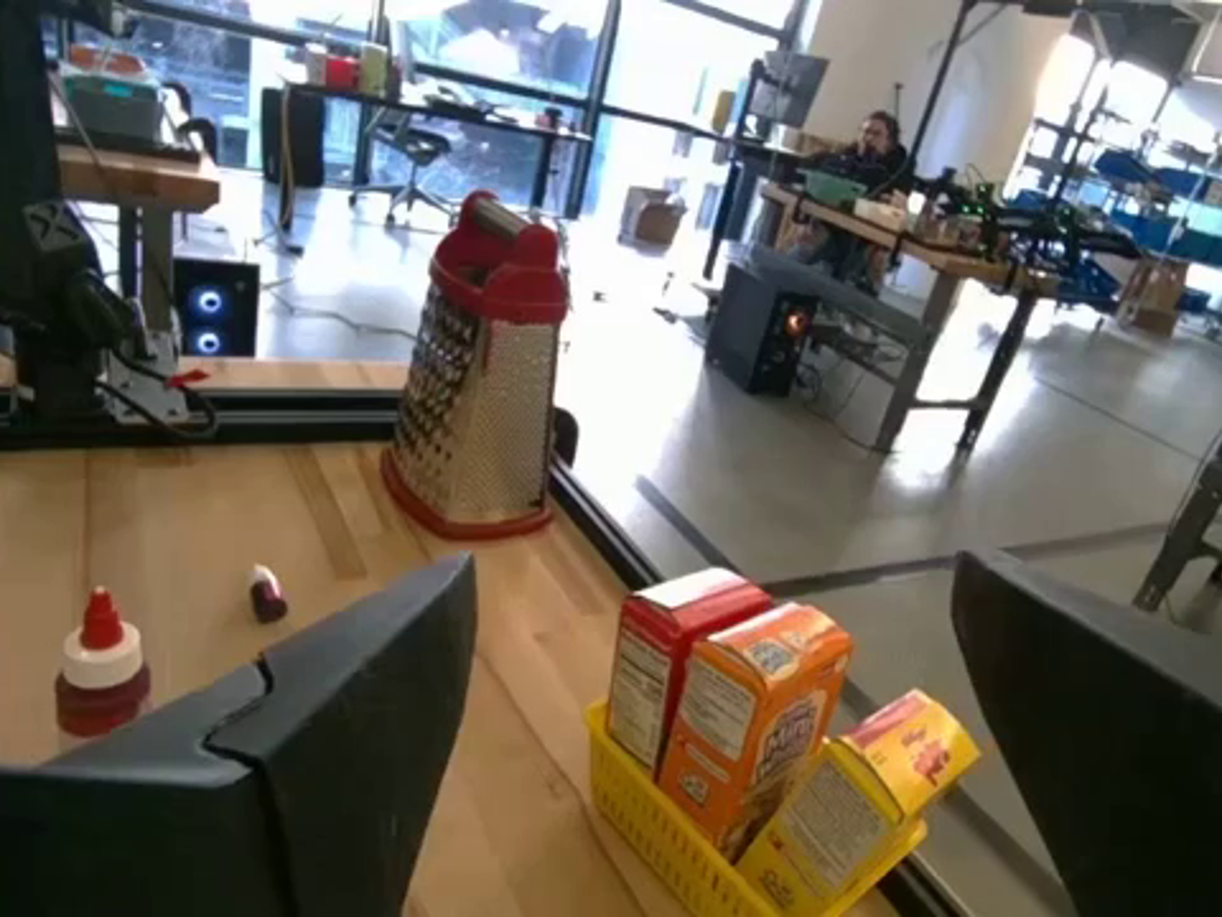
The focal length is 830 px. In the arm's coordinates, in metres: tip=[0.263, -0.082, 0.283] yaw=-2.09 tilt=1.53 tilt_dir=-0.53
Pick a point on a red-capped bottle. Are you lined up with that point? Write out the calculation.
Red-capped bottle: pixel (105, 683)
Going straight down, the gripper lands: below the picture
Gap right in the picture ≈ -0.200 m
Gap up in the picture ≈ 0.179 m
Picture right, in the arm's axes = (cos(yaw), sin(yaw)) = (cos(-2.09), sin(-2.09)) = (-0.496, -0.868)
Picture up, in the arm's axes = (-sin(yaw), cos(yaw)) = (0.868, -0.496)
Move = gap right × picture right + gap up × picture up = -0.200 × (-0.496, -0.868) + 0.179 × (0.868, -0.496) = (0.255, 0.085) m
Goal = tip + move = (0.263, -0.082) + (0.255, 0.085) = (0.518, 0.003) m
Length of the move = √(0.255² + 0.085²) = 0.269 m
Lined up (within 0.02 m)? 0.269 ≥ 0.02, so no
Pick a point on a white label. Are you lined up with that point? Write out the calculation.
White label: pixel (642, 661)
Going straight down, the gripper lands: below the picture
Gap right in the picture ≈ 0.021 m
Gap up in the picture ≈ 0.241 m
Picture right, in the arm's axes = (cos(yaw), sin(yaw)) = (cos(-2.09), sin(-2.09)) = (-0.496, -0.868)
Picture up, in the arm's axes = (-sin(yaw), cos(yaw)) = (0.868, -0.496)
Move = gap right × picture right + gap up × picture up = 0.021 × (-0.496, -0.868) + 0.241 × (0.868, -0.496) = (0.199, -0.138) m
Goal = tip + move = (0.263, -0.082) + (0.199, -0.138) = (0.462, -0.220) m
Length of the move = √(0.199² + (-0.138)²) = 0.242 m
Lined up (within 0.02 m)? 0.242 ≥ 0.02, so no
